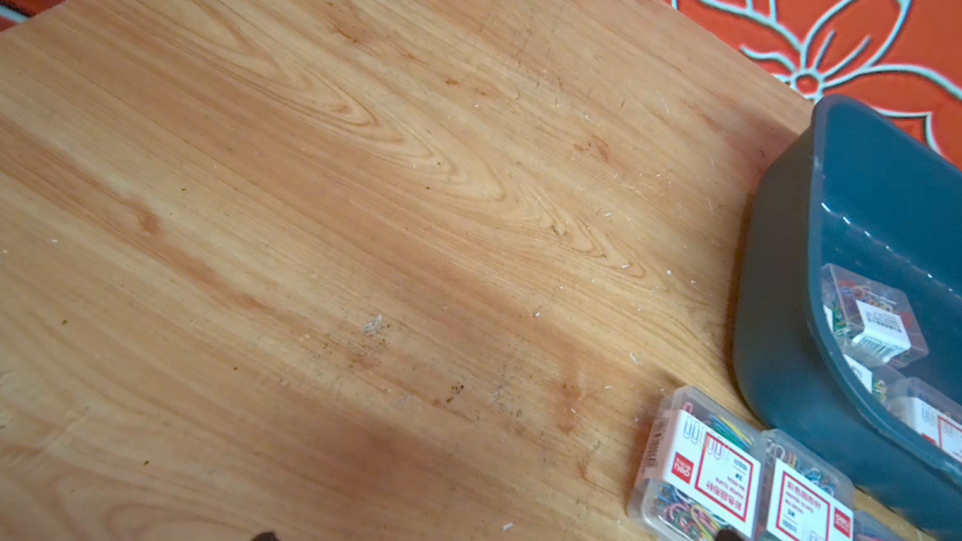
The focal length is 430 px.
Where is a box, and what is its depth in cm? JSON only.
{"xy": [696, 492], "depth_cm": 19.1}
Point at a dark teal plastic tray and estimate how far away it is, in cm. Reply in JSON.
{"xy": [864, 203], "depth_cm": 34.0}
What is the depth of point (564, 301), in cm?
24.2
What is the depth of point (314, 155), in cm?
23.0
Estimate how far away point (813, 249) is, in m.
0.216
